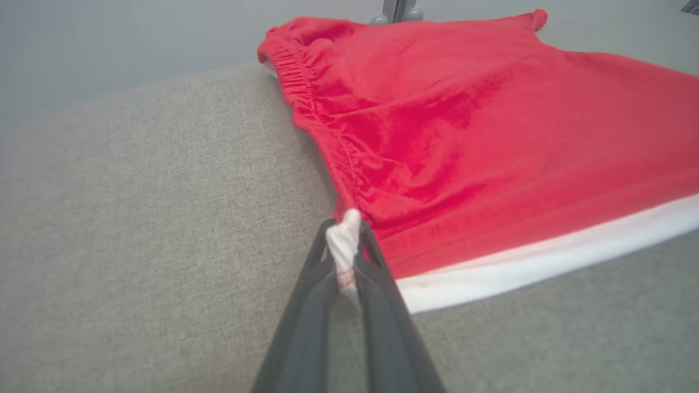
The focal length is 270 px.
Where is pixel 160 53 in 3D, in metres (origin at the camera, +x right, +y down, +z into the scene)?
(-0.278, -0.227, 0.381)

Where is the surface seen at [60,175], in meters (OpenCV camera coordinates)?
(-0.167, -0.019, 0.146)

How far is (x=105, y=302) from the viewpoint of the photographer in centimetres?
11.4

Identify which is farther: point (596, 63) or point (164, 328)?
point (596, 63)

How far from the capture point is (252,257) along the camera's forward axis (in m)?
0.127

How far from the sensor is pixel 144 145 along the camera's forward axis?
15.9 centimetres

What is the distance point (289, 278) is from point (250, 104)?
0.125m

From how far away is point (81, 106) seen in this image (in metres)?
0.178

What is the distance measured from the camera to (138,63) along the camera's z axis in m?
0.377

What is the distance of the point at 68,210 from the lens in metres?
0.135

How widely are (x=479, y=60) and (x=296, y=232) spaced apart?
18.1cm

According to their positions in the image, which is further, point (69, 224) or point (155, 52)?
point (155, 52)

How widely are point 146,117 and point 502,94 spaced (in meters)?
0.236

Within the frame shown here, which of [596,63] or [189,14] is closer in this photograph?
[596,63]

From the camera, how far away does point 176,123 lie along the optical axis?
170mm

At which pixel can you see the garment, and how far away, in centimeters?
(464, 136), 15.8 centimeters

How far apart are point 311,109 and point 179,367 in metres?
0.140

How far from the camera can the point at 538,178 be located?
14.1cm
